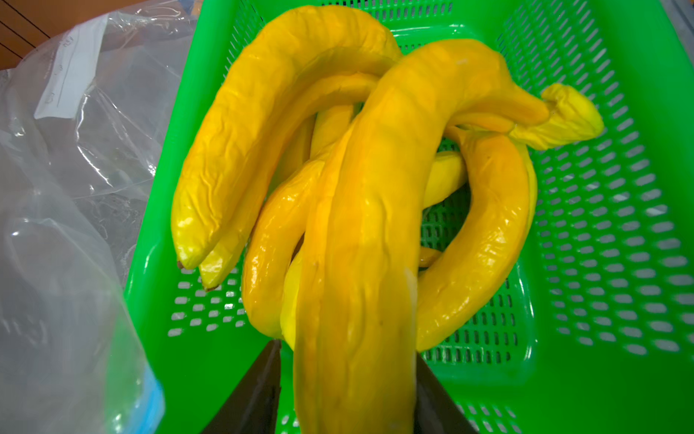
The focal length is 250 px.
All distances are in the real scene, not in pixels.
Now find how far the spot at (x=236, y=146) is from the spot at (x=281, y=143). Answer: My estimate is 4.2 cm.
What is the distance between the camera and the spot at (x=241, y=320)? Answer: 17.1 cm.
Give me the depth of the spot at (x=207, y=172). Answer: Somewhere near 10.9 cm.
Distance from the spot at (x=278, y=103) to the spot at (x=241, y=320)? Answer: ~13.4 cm
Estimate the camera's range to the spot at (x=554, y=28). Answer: The depth is 17.1 cm.
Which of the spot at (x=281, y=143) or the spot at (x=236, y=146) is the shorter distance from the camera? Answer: It's the spot at (x=236, y=146).
